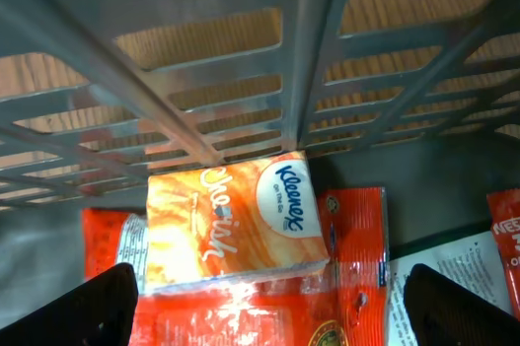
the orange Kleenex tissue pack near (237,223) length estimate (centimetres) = 7.1
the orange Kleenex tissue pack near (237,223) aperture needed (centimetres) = 4.5
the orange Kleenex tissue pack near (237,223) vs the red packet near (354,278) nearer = orange Kleenex tissue pack
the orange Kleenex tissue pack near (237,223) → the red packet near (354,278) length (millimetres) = 73
